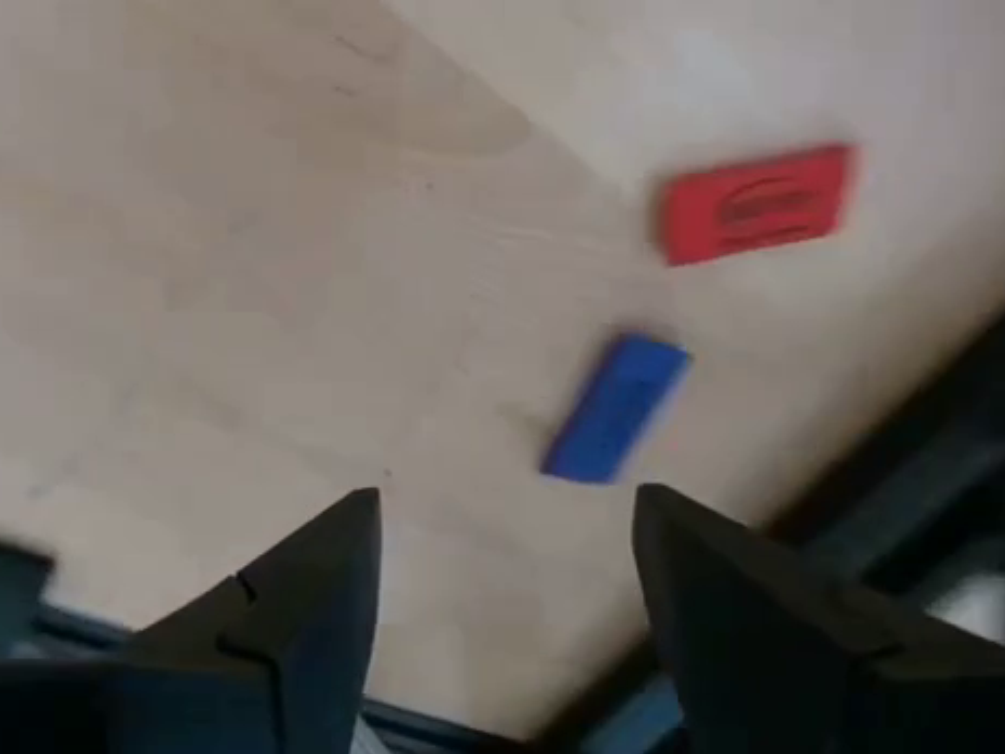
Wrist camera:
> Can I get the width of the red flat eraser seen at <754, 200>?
2.3 centimeters
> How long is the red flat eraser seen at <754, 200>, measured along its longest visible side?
About 5.1 centimeters, I think.
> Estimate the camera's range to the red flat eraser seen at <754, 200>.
Around 17.3 centimeters.
